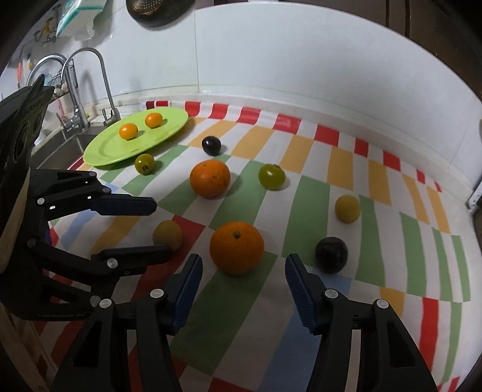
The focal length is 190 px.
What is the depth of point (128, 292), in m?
0.122
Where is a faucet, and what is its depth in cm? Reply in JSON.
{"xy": [114, 117], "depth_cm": 35.6}
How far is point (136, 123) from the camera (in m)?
0.331
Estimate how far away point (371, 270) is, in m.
0.137
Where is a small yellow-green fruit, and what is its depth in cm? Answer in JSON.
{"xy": [347, 206], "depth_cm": 16.3}
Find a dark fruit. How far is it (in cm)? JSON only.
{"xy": [211, 144], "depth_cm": 23.4}
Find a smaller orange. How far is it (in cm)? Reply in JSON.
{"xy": [128, 131], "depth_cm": 27.0}
